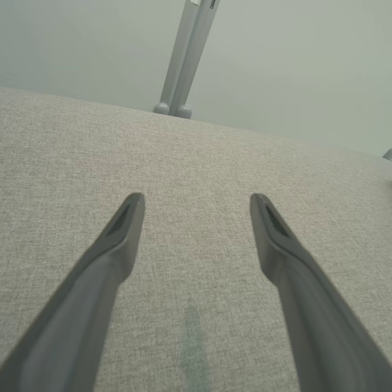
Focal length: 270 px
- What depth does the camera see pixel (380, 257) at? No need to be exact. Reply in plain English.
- Pixel (380, 257) lies at roughly 24 centimetres from the camera.
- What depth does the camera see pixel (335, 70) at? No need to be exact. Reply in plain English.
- Pixel (335, 70) lies at roughly 72 centimetres from the camera.
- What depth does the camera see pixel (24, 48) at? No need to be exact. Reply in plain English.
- Pixel (24, 48) lies at roughly 46 centimetres from the camera.
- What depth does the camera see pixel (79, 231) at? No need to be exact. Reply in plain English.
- Pixel (79, 231) lies at roughly 15 centimetres from the camera.
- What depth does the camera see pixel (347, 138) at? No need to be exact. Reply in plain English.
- Pixel (347, 138) lies at roughly 95 centimetres from the camera.
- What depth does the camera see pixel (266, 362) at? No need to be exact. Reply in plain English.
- Pixel (266, 362) lies at roughly 14 centimetres from the camera.
